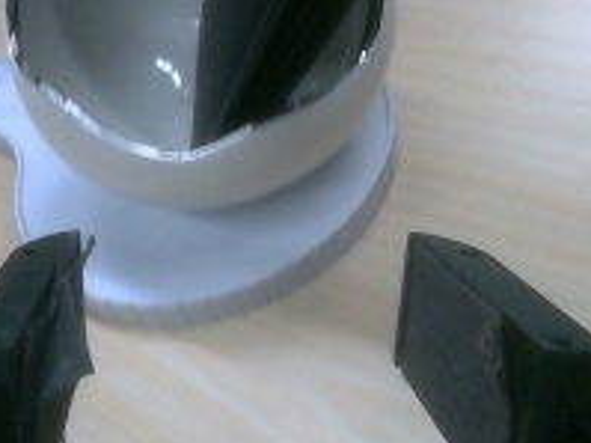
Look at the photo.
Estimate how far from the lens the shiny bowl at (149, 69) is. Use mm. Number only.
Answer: 239
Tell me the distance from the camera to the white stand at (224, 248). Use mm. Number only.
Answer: 238
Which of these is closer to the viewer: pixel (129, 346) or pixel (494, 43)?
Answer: pixel (129, 346)
